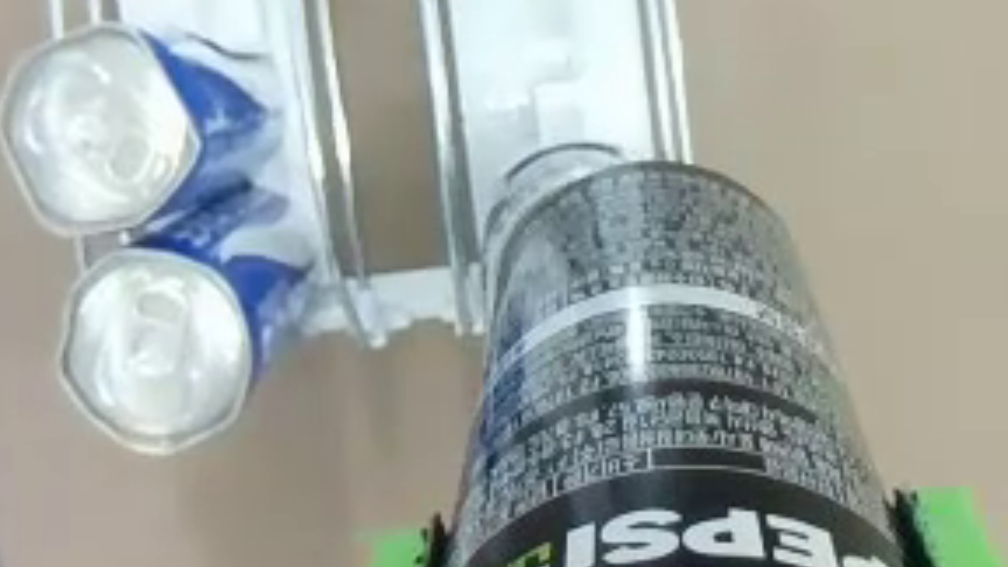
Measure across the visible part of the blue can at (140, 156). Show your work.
Actual span ~ 4.8 cm
Edge pixels: (140, 33), (140, 229)
Apparent span = 229 - 33 = 196 px
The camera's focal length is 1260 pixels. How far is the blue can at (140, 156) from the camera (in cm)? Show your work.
Depth = focal length * actual span / apparent span = 1260 * 4.8 / 196 = 30.9 cm
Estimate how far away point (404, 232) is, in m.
0.44
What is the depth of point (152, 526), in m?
0.44
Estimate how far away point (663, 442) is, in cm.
13.1
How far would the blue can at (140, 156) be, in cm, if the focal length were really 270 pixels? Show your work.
Depth = focal length * actual span / apparent span = 270 * 4.8 / 196 = 6.6 cm
